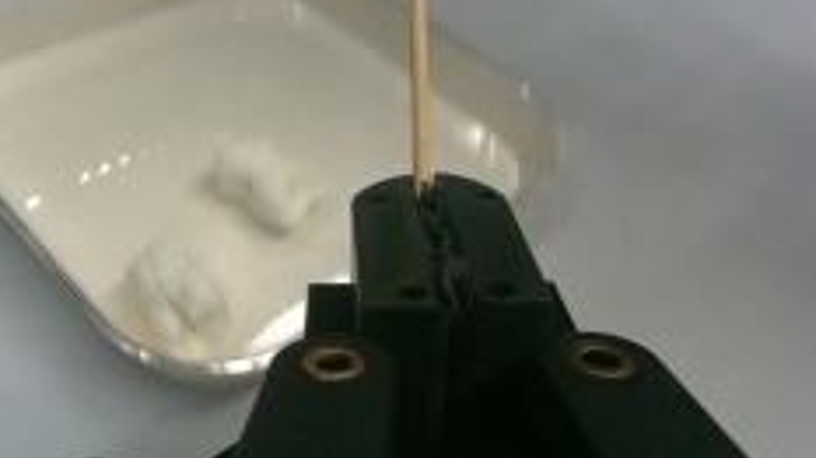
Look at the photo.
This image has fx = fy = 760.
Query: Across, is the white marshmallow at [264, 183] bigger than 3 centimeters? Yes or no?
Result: No.
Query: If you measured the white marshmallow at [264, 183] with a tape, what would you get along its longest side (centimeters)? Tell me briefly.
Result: The span of the white marshmallow at [264, 183] along its longest direction is 3.1 centimeters.
